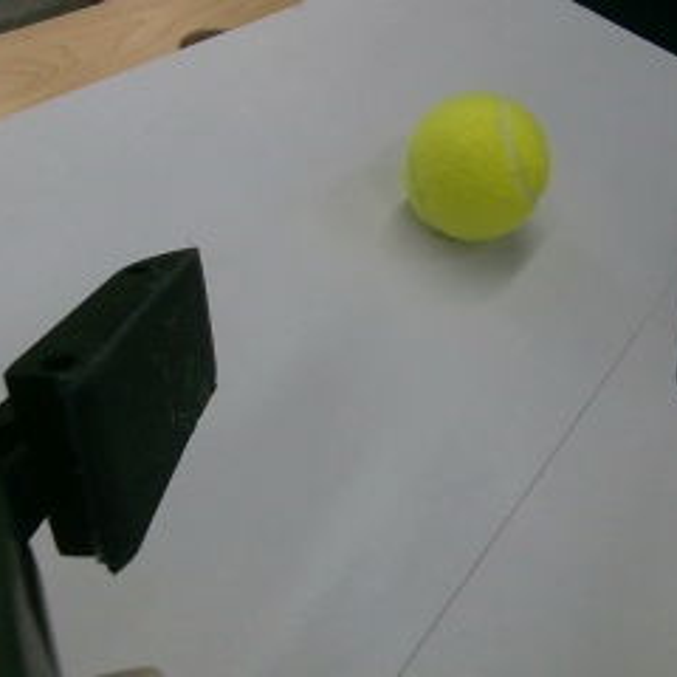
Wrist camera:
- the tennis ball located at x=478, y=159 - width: 2.3 in
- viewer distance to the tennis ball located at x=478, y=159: 10.1 in
